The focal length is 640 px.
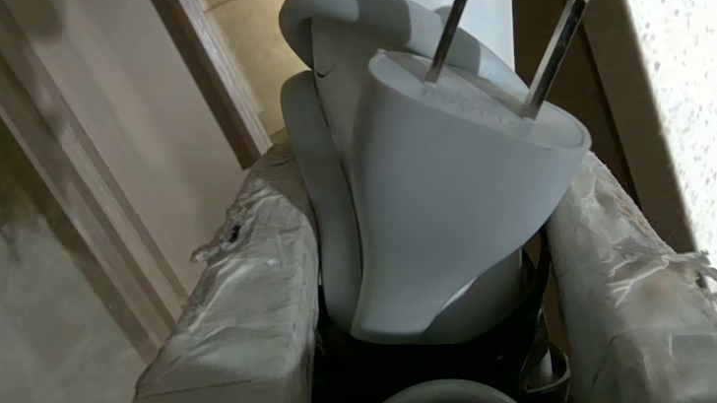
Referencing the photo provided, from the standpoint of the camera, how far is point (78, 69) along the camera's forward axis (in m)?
0.760

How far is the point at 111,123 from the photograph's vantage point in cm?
78.5

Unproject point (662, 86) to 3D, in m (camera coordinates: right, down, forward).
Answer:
(0.182, -0.069, 0.376)

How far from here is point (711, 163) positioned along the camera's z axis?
40.3cm

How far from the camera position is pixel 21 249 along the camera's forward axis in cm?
99.3

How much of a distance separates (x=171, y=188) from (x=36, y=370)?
423 mm

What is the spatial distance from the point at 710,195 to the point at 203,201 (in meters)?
0.619

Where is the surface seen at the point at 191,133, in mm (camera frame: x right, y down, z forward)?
(-211, -87, 822)

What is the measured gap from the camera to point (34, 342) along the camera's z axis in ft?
3.319

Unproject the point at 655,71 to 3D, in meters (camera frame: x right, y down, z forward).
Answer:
(0.176, -0.077, 0.372)

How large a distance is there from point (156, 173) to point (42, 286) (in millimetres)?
351

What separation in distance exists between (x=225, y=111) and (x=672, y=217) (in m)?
0.572

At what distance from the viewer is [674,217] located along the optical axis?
41.2 cm

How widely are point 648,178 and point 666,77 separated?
72mm

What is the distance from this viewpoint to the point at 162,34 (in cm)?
78.5

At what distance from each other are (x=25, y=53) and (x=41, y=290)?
17.57 inches

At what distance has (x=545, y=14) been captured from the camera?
0.431 metres

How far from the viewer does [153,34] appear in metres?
0.781
